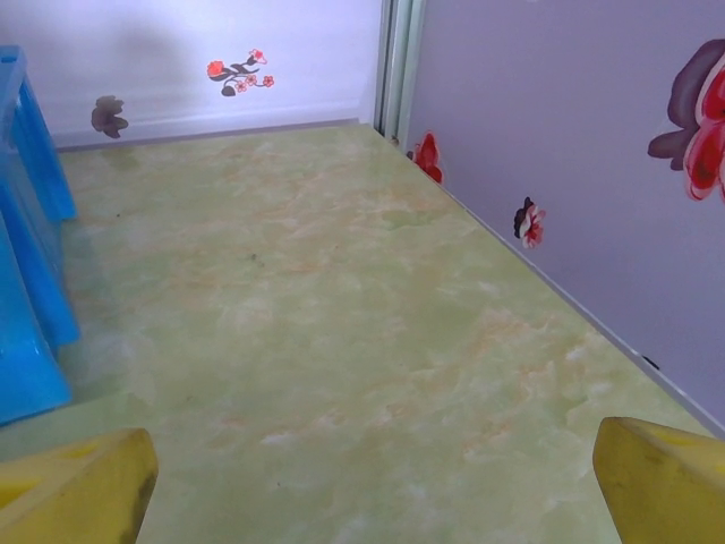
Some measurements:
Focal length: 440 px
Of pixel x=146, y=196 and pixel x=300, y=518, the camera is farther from pixel x=146, y=196.
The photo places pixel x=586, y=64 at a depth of 32.3 cm.
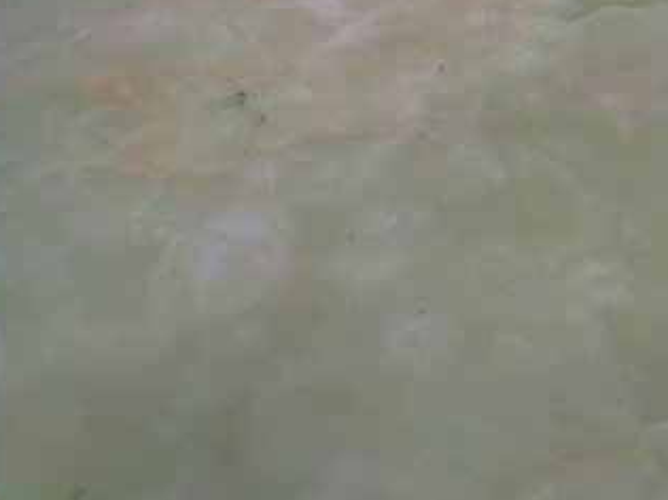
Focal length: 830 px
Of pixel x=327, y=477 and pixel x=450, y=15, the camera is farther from pixel x=450, y=15.
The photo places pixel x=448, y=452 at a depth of 17.2 cm.
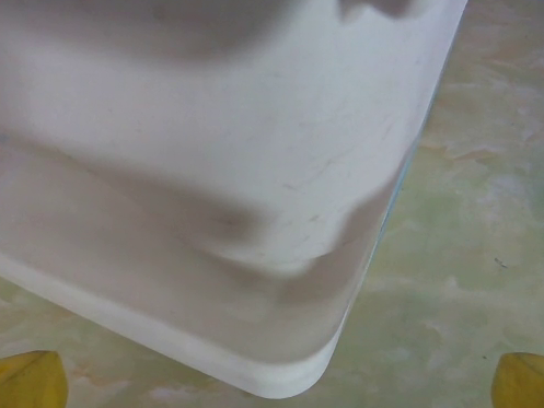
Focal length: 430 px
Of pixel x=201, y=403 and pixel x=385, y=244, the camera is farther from pixel x=385, y=244.
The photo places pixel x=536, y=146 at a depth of 24.0 cm.
